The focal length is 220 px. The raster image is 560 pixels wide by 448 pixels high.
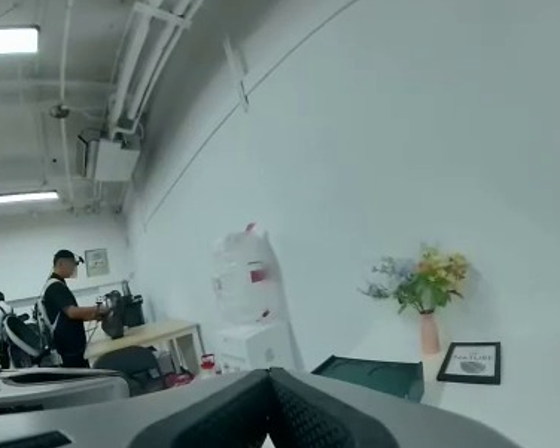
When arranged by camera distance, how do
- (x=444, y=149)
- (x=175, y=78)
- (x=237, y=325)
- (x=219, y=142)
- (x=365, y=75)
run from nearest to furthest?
(x=444, y=149) → (x=365, y=75) → (x=237, y=325) → (x=219, y=142) → (x=175, y=78)

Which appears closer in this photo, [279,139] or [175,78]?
[279,139]

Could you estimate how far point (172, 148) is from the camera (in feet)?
7.143

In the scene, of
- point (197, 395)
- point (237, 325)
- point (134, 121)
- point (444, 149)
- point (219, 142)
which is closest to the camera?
point (197, 395)

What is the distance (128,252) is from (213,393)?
5126 millimetres

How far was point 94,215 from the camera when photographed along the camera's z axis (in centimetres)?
388.4

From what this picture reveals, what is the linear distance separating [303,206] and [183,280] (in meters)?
1.609

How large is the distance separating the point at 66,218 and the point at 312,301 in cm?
505.8

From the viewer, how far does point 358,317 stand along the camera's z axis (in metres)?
0.832

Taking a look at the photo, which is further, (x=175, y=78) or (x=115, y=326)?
(x=175, y=78)

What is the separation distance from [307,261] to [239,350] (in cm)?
51.9

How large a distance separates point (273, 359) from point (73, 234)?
15.813 ft

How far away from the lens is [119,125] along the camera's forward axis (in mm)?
1941

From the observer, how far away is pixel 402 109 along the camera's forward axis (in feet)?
2.328

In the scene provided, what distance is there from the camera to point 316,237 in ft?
3.216

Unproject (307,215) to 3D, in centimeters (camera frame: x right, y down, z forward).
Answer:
(12.3, -4.1, 101.2)

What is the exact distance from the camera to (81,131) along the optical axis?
2.167 m

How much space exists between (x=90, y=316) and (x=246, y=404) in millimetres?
2313

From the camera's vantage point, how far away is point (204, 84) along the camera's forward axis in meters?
1.678

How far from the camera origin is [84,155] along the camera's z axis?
2.175 meters

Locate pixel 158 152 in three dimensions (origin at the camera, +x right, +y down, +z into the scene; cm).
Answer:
(-143.7, -89.2, 248.4)

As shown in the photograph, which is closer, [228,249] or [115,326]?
[228,249]

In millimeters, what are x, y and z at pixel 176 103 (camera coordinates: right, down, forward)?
(-1041, -1273, 2103)
